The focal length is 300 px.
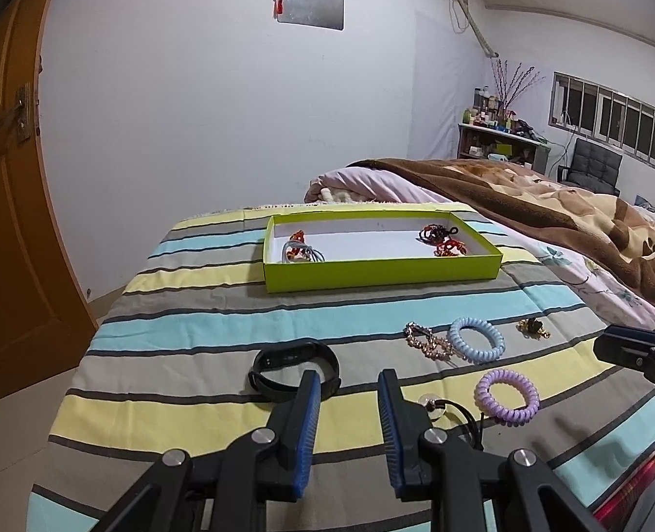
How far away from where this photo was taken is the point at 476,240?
373 millimetres

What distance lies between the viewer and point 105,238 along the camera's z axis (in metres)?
1.009

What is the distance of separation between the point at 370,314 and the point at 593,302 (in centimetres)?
51.2

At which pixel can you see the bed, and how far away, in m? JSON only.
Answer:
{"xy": [570, 220], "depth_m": 0.629}

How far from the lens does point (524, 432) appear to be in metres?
0.151

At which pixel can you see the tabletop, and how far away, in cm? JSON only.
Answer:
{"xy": [167, 327], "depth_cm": 25.7}

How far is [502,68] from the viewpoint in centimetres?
192.2

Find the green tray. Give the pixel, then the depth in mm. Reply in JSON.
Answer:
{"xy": [380, 270], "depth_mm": 303}

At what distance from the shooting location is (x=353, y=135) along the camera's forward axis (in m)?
1.594

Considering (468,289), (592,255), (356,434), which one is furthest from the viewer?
(592,255)

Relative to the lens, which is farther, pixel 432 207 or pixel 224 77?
pixel 224 77

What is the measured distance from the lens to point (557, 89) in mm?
1647

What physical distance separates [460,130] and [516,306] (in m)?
2.445

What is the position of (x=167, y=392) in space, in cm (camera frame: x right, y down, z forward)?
(-12.6, 9.3, 19.1)

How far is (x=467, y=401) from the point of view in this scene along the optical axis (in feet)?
0.604

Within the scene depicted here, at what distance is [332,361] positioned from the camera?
0.217 m

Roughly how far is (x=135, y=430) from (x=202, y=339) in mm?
103

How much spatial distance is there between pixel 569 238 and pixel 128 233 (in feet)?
5.048

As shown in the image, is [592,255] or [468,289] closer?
[468,289]

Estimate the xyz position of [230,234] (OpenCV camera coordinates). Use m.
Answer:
(-0.151, -0.051, 0.447)

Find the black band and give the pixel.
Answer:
(294, 369)

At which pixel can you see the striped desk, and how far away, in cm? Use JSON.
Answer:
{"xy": [196, 317], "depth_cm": 26.9}
